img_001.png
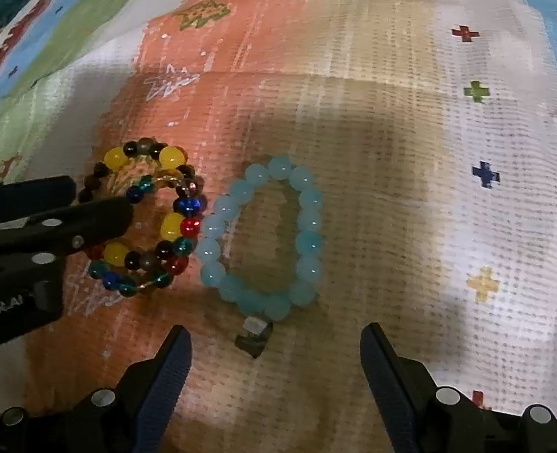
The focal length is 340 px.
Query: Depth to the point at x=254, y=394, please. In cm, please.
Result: 12.5
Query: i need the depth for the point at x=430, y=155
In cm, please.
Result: 15.2
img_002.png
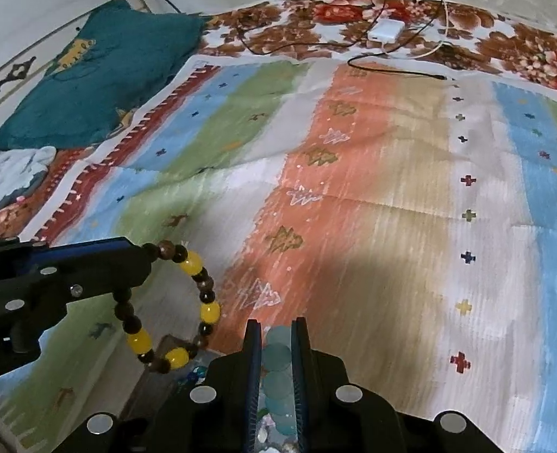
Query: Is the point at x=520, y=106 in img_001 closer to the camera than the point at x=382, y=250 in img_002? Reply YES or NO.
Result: YES
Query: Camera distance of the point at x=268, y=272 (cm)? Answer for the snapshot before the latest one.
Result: 14.4
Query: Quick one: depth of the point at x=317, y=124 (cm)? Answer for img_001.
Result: 16.8
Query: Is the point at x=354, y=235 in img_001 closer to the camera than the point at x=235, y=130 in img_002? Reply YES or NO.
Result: YES
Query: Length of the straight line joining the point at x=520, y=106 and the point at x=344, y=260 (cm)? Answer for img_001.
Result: 14.6
